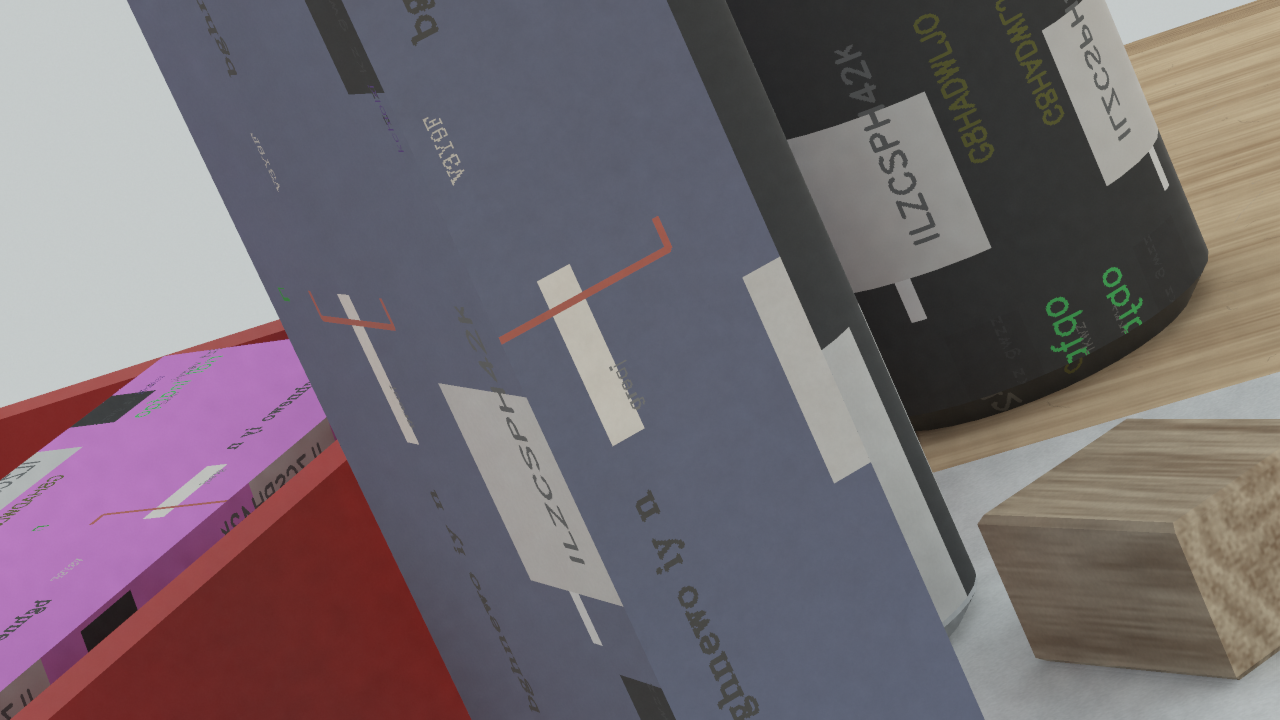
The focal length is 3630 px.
1. How far from the camera would you say the spot at pixel x=624, y=129 is?
458 mm
2. The block at x=1150, y=549: less than 360 mm from camera?
no
3. How do the spot at pixel x=1187, y=175 and the spot at pixel x=1269, y=451 compare, which is closer to the camera?
the spot at pixel x=1269, y=451
4. What's the camera depth reading for the spot at pixel x=1049, y=0?
720 mm
5. From the spot at pixel x=683, y=122, how far is the block at x=1150, y=549?
130 mm
